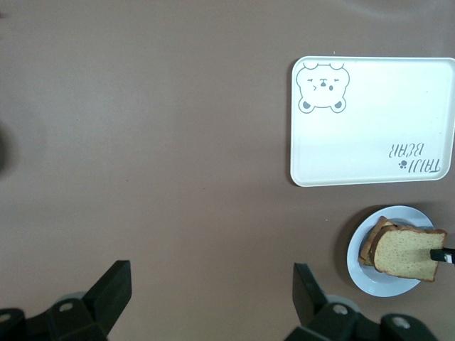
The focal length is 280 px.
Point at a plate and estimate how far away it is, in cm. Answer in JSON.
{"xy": [373, 118], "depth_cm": 59.0}
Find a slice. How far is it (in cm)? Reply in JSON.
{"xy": [400, 249], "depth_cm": 57.0}
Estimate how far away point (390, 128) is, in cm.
59.8
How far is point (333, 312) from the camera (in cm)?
10.2
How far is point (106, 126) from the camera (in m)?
0.533
